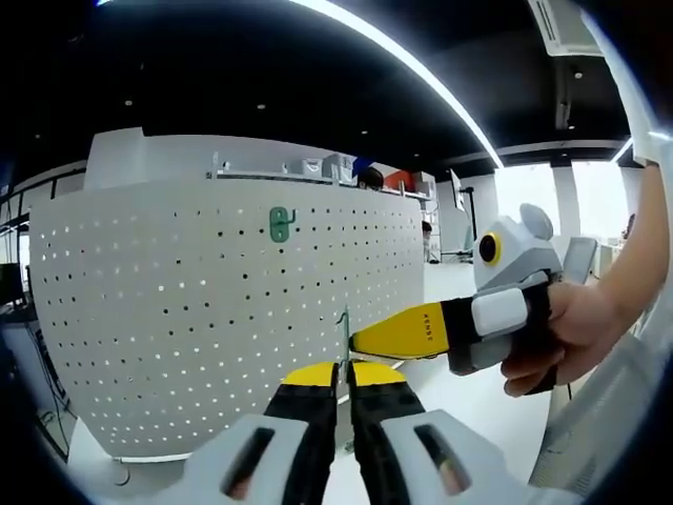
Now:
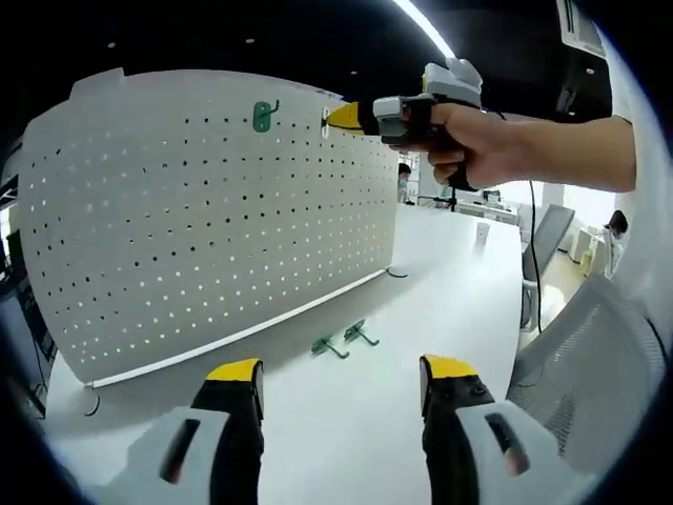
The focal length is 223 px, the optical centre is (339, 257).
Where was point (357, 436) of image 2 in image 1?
out of view
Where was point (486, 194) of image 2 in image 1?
hidden
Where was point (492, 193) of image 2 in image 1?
hidden
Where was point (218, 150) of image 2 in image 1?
[237, 268]
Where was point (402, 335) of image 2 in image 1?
hidden
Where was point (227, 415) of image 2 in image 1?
on the gripper
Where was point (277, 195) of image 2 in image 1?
[303, 306]
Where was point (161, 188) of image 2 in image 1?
[182, 308]
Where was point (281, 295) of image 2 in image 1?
hidden
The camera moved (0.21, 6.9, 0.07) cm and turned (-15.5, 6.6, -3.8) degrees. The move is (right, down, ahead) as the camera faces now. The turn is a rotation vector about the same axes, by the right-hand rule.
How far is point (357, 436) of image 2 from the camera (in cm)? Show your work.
Match in image 1: out of view, so can't triangulate
Depth: about 17.0 cm
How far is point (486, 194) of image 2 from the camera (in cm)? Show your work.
Match in image 1: hidden, so can't triangulate
Depth: about 324.6 cm
